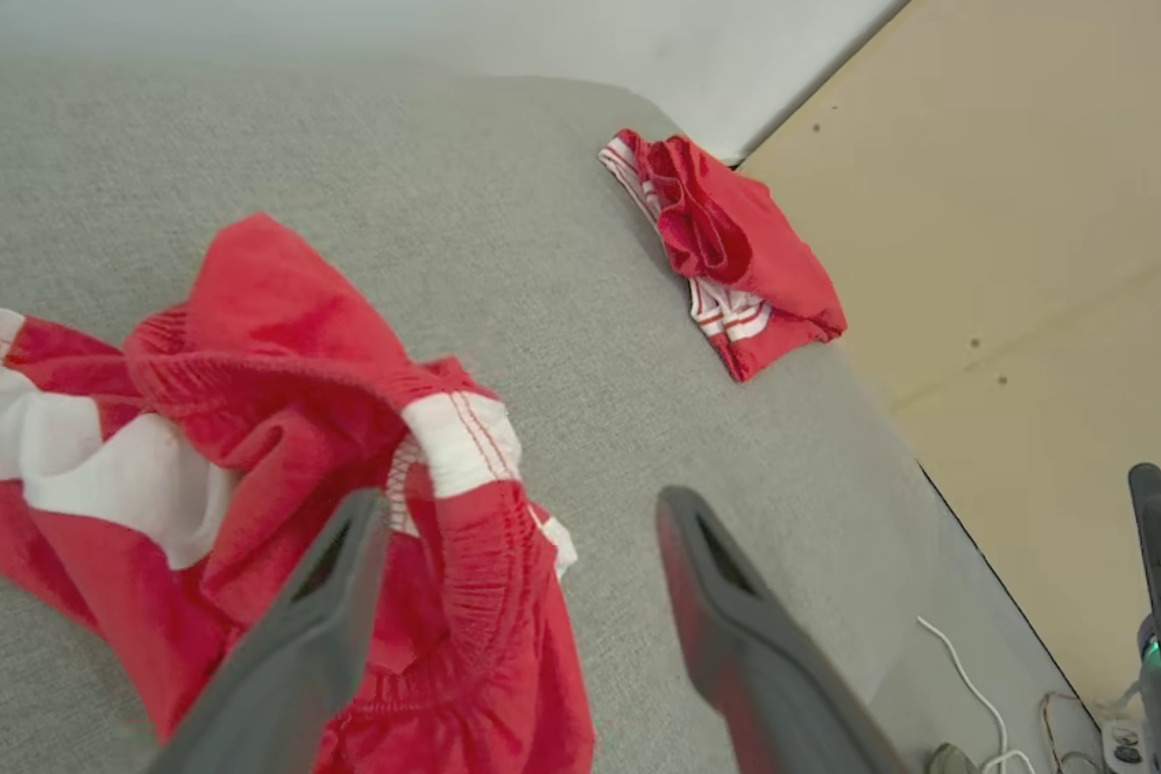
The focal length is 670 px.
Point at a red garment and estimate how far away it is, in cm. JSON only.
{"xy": [769, 311], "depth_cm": 46.6}
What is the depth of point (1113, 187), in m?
1.004
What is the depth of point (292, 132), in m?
0.316
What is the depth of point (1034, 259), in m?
1.109
